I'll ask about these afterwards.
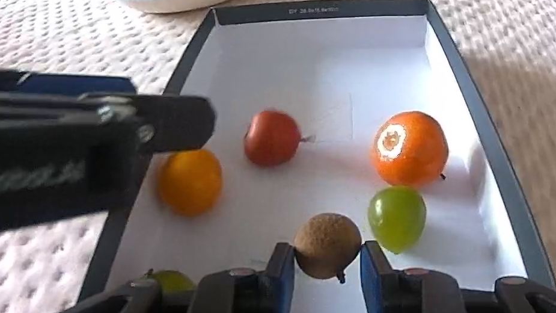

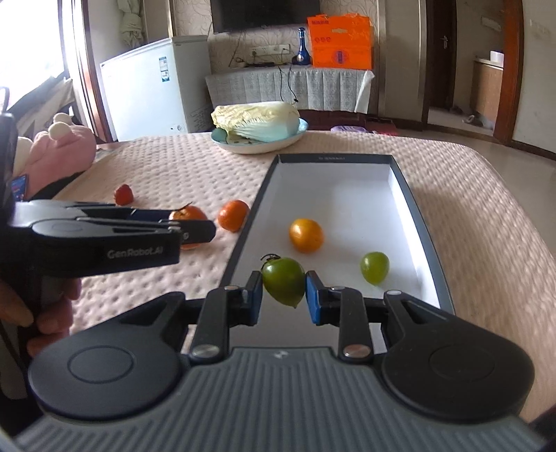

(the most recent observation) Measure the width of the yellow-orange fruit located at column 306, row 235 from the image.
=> Roughly 3.6 centimetres.
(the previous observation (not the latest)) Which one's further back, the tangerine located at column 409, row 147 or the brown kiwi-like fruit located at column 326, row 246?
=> The tangerine.
